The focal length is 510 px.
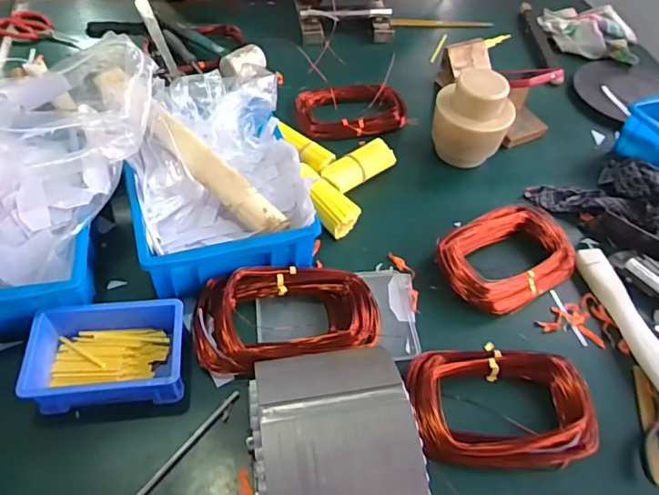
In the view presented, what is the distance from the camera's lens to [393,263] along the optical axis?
671 millimetres

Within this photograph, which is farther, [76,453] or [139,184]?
[139,184]

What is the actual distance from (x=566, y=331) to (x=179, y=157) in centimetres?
51.3

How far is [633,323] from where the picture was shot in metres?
0.623

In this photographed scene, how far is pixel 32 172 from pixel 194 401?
1.084 ft

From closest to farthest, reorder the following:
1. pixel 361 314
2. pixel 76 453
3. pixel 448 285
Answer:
pixel 76 453 → pixel 361 314 → pixel 448 285

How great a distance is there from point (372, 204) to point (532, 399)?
0.330m

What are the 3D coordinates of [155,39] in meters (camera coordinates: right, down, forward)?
(-0.307, -0.366, 0.906)

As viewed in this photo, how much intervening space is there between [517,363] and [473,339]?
0.196ft

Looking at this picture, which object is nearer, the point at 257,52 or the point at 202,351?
the point at 202,351

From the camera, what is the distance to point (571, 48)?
1041mm

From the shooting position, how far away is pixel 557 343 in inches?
24.39

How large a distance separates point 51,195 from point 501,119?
600 mm

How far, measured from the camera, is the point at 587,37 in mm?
1029

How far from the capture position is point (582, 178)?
81.8 cm

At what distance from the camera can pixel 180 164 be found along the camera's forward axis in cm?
61.8

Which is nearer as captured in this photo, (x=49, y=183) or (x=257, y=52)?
(x=49, y=183)

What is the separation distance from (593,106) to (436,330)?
584mm

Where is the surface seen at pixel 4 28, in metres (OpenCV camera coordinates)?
(-0.592, -0.398, 0.936)

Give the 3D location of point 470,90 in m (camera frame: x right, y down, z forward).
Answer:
(0.197, -0.220, 0.719)

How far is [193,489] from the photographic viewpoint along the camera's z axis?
0.491 m

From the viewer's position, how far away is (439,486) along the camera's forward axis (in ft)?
1.611

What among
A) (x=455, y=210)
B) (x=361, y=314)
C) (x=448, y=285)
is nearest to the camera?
(x=361, y=314)
